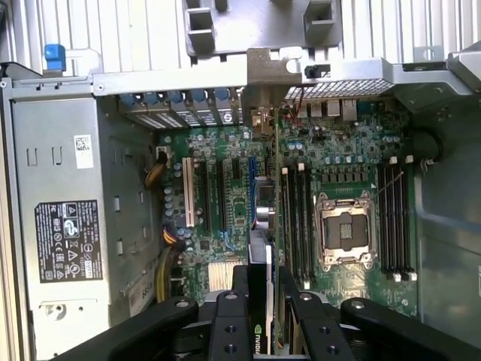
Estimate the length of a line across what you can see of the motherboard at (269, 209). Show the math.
Real size ≈ 31.9 cm
Endpoints: (162, 212), (412, 207)
Size in the image = √((412 - 162)² + (212 - 207)²) = 250 px
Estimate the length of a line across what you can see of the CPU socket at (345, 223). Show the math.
Real size ≈ 8.1 cm
Endpoints: (344, 199), (347, 263)
Size in the image = √((347 - 344)² + (263 - 199)²) = 64 px
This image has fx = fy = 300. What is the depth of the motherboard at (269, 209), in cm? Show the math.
Distance = focal length × real size / size in the image = 300 × 31.9 / 250 = 38.3 cm
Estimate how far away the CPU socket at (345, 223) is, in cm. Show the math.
Distance = focal length × real size / size in the image = 300 × 8.1 / 64 = 38.0 cm
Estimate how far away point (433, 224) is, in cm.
35.0
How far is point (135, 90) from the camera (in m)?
0.226
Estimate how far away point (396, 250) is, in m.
0.378
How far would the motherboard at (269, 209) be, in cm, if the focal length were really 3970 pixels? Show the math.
Distance = focal length × real size / size in the image = 3970 × 31.9 / 250 = 506.6 cm
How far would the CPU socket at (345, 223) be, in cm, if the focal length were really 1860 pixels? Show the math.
Distance = focal length × real size / size in the image = 1860 × 8.1 / 64 = 235.4 cm
